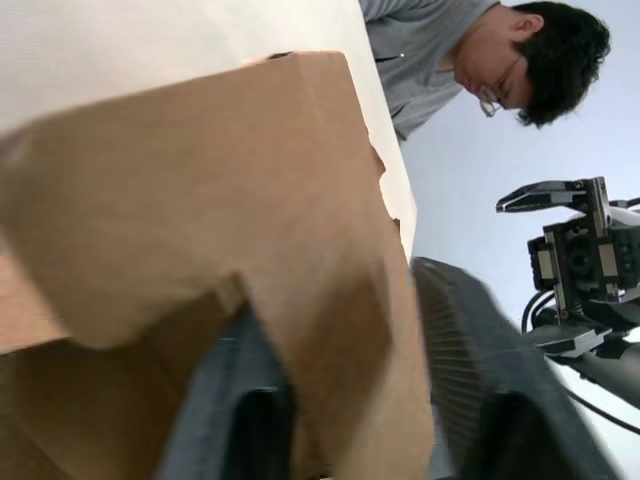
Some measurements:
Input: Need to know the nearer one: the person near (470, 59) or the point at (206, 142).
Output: The point at (206, 142).
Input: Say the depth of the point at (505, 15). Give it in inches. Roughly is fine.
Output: 33 inches.
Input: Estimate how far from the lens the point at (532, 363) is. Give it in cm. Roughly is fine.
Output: 6 centimeters.
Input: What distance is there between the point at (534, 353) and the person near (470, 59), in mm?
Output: 946 millimeters.
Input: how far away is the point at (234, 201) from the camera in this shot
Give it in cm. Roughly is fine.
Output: 6 centimeters.
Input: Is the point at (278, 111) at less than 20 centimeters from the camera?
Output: Yes.
